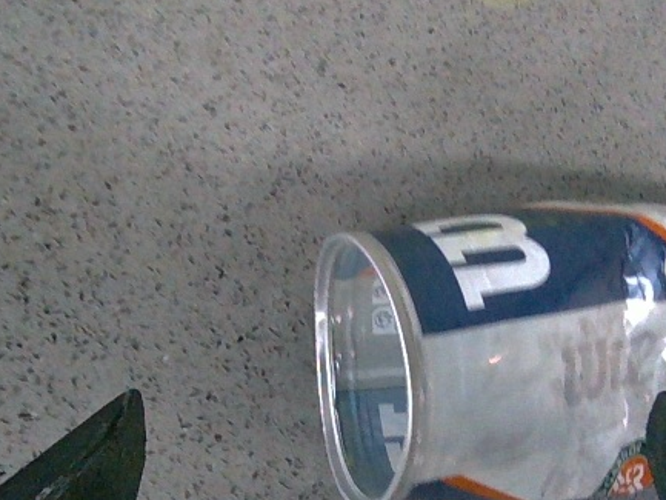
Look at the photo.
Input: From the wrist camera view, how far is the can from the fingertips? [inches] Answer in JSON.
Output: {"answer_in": 1.8}
